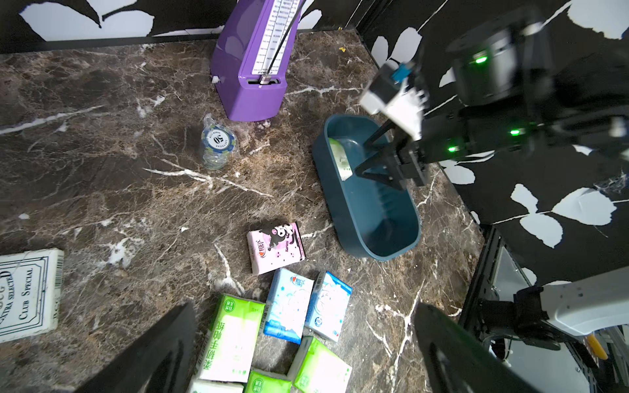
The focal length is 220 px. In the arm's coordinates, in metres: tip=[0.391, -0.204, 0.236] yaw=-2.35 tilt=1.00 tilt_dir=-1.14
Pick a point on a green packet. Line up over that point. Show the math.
Green packet: at (226, 358)
Spot straight below the gripper: (226, 306)
Offset right in the picture ≈ 0.006 m
Offset up in the picture ≈ -0.046 m
Picture right, in the arm's axes = (cos(yaw), sin(yaw)) = (cos(-2.35), sin(-2.35)) = (-0.703, -0.711)
Picture up, in the arm's axes = (-sin(yaw), cos(yaw)) = (0.711, -0.703)
Move = offset right · picture right + offset up · picture up = 0.006 · (-0.703, -0.711) + (-0.046) · (0.711, -0.703) = (-0.037, 0.028) m
New position = tip + move = (0.391, -0.204) + (-0.037, 0.028) = (0.354, -0.176) m
Length of the move = √((-0.037)² + 0.028²) = 0.046 m
Already lined up (within 0.02 m)? 0.046 ≥ 0.02, so no
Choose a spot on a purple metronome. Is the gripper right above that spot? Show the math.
Purple metronome: at (254, 45)
Spot straight below the gripper: (226, 306)
Offset right in the picture ≈ -0.026 m (as if seen from straight overhead; perspective puts the point's pixel right of the landing spot)
Offset up in the picture ≈ 0.281 m
Picture right, in the arm's axes = (cos(yaw), sin(yaw)) = (cos(-2.35), sin(-2.35)) = (-0.703, -0.711)
Picture up, in the arm's axes = (-sin(yaw), cos(yaw)) = (0.711, -0.703)
Move = offset right · picture right + offset up · picture up = -0.026 · (-0.703, -0.711) + 0.281 · (0.711, -0.703) = (0.218, -0.179) m
New position = tip + move = (0.391, -0.204) + (0.218, -0.179) = (0.609, -0.383) m
Length of the move = √(0.218² + (-0.179)²) = 0.282 m
Lined up (within 0.02 m)? 0.282 ≥ 0.02, so no
